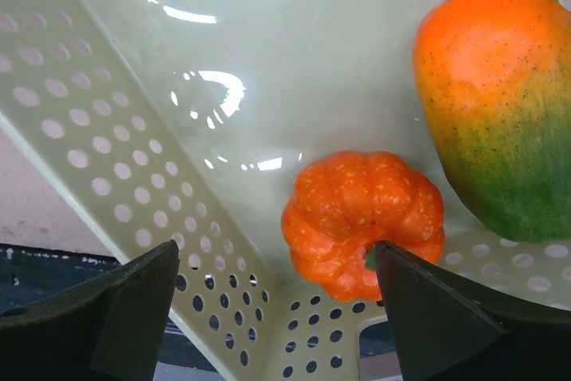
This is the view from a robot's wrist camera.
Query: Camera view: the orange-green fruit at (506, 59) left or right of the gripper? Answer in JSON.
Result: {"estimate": "right"}
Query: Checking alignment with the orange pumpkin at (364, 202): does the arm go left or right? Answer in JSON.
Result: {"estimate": "right"}
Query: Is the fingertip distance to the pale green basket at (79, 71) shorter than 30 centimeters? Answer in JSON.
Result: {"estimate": true}
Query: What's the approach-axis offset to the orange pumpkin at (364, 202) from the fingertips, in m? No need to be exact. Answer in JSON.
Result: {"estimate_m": 0.02}
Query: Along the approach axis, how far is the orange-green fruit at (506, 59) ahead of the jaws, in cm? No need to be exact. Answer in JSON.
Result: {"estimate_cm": 3}
